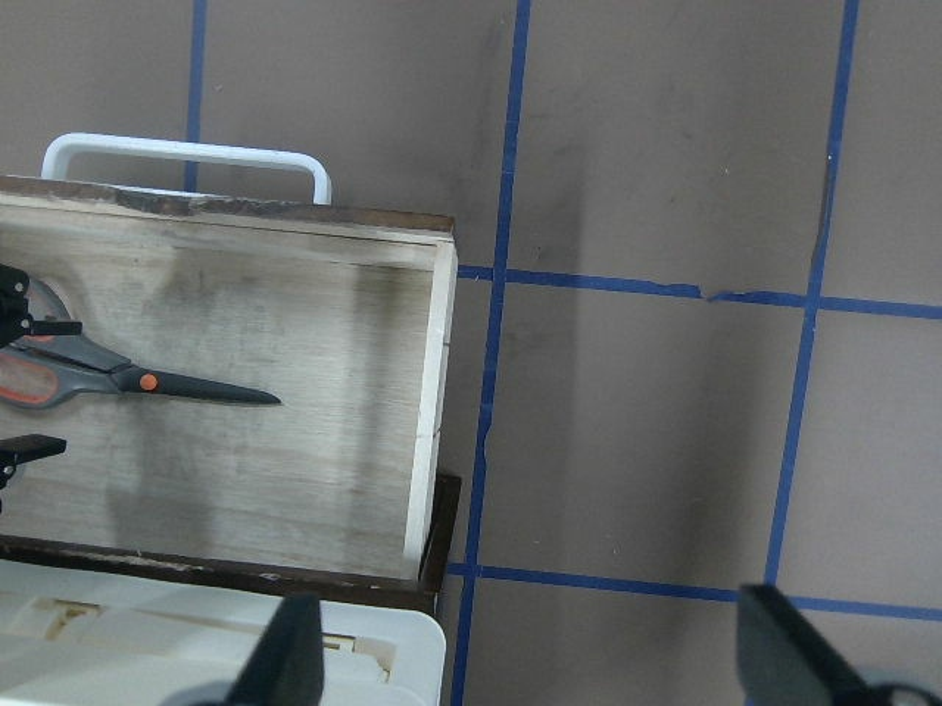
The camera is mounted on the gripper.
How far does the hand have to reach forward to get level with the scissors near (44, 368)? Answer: Around 26.3 centimetres to go.
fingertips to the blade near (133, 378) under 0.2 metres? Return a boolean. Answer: False
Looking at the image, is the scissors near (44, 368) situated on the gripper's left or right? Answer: Left, no doubt.
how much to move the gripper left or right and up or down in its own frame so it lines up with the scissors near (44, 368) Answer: Go 27.8 centimetres left and 2.5 centimetres up.
